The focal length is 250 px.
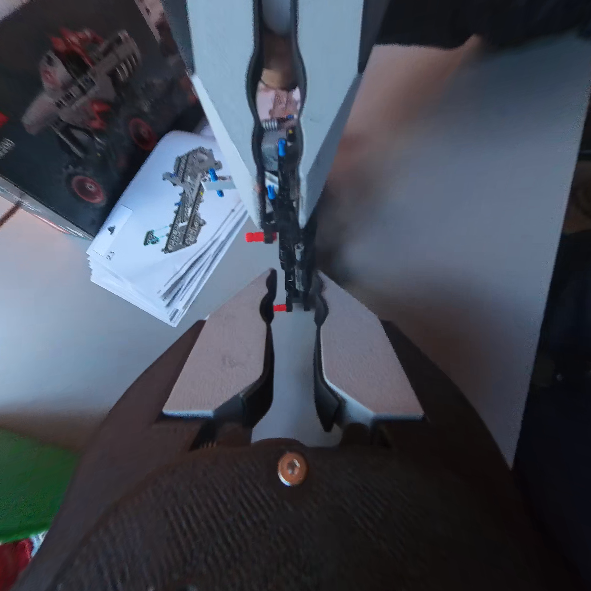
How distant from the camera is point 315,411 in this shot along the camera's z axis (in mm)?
148

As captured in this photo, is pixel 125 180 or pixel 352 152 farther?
pixel 125 180

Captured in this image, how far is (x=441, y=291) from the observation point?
159 mm

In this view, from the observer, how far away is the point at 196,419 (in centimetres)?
6.3

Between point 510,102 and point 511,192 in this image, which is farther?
point 510,102

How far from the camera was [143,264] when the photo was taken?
8.95 inches

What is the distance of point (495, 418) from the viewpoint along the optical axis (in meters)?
0.126

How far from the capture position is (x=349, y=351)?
0.267 feet

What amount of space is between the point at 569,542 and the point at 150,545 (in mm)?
281

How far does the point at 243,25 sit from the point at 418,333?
167 mm

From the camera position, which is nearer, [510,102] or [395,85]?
[510,102]

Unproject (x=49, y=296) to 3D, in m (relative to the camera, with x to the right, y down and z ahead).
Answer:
(-0.250, 0.001, 0.252)

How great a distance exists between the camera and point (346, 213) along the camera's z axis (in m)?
0.204

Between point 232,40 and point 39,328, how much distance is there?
29.1cm

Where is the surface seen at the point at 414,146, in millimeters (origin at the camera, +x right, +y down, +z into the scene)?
(103, -129, 215)

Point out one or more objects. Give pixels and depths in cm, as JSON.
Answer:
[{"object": "assembly", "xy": [289, 243], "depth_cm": 12.9}]

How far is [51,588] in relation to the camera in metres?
0.037

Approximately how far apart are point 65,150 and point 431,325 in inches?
12.75
